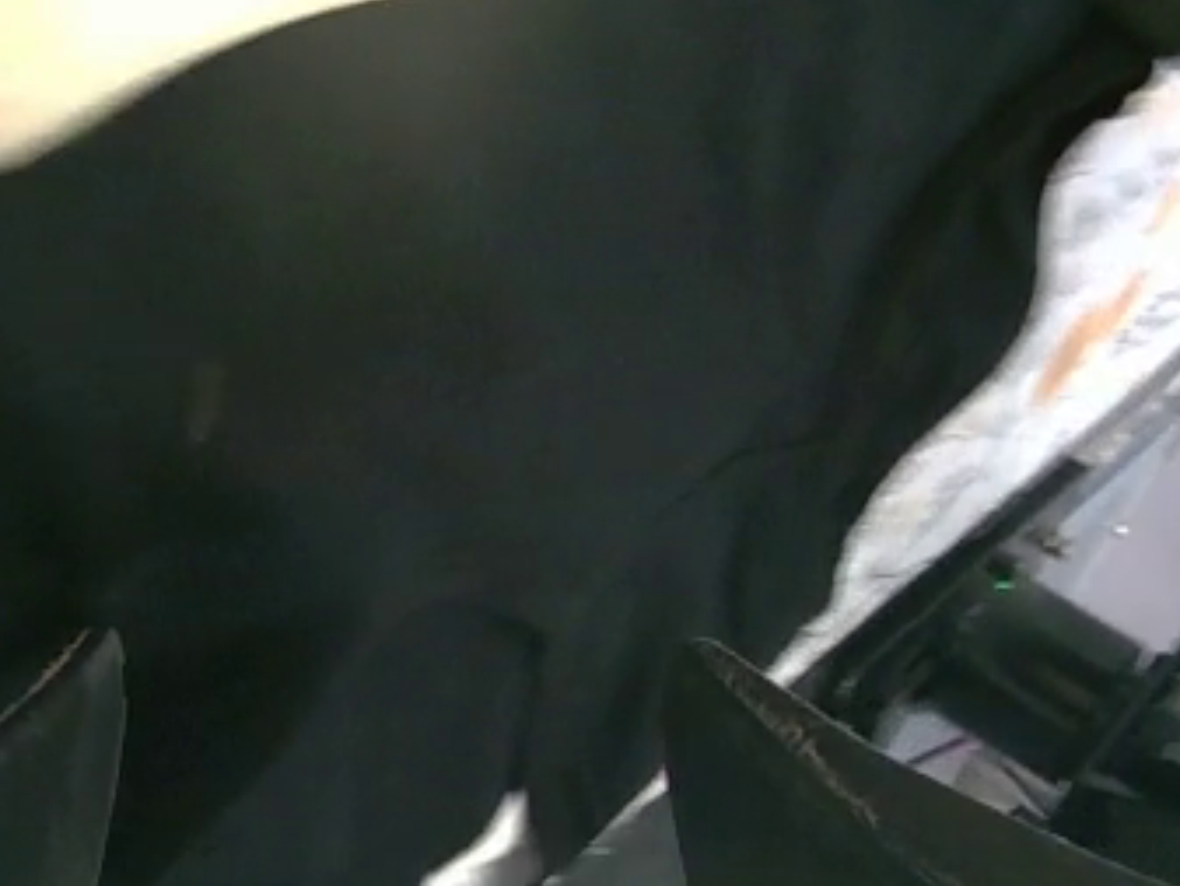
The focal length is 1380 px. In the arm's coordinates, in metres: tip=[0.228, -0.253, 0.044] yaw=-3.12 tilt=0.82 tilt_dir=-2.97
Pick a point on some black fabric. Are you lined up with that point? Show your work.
Black fabric: at (470, 351)
Spot straight below the gripper: (231, 544)
Offset right in the image ~ 0.041 m
Offset up in the image ~ 0.005 m
Image right, in the arm's axes = (cos(yaw), sin(yaw)) = (cos(-3.12), sin(-3.12)) = (-1.000, -0.022)
Image up, in the arm's axes = (-sin(yaw), cos(yaw)) = (0.022, -1.000)
Move = offset right * image right + offset up * image up = 0.041 * (-1.000, -0.022) + 0.005 * (0.022, -1.000) = (-0.041, -0.006) m
New position = tip + move = (0.228, -0.253) + (-0.041, -0.006) = (0.187, -0.259) m
Length of the move = sqrt((-0.041)**2 + (-0.006)**2) = 0.041 m
Lined up (within 0.02 m)? 0.041 >= 0.02, so no
